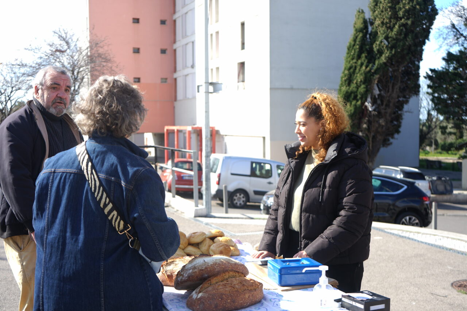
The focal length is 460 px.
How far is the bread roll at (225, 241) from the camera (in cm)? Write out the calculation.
Opposite edges: (213, 239), (235, 244)
Physical size: about 16.2 cm
Size in pixels = sqrt((235 - 213)^2 + (244 - 239)^2) = 23 px
Depth = focal length * physical size / size in pixels = 460 * 16.2 / 23 = 324.0 cm
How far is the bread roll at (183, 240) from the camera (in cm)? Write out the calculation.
Opposite edges: (182, 231), (182, 249)
Physical size: about 12.9 cm
Size in pixels = 249 - 231 = 18 px
Depth = focal length * physical size / size in pixels = 460 * 12.9 / 18 = 329.7 cm
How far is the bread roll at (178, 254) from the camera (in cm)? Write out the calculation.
Opposite edges: (168, 259), (187, 255)
Physical size: about 13.2 cm
Size in pixels = sqrt((187 - 168)^2 + (259 - 255)^2) = 19 px
Depth = focal length * physical size / size in pixels = 460 * 13.2 / 19 = 319.6 cm
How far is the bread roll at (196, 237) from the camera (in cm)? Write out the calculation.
Opposite edges: (187, 239), (206, 235)
Physical size: about 14.5 cm
Size in pixels = sqrt((206 - 187)^2 + (239 - 235)^2) = 19 px
Depth = focal length * physical size / size in pixels = 460 * 14.5 / 19 = 351.1 cm
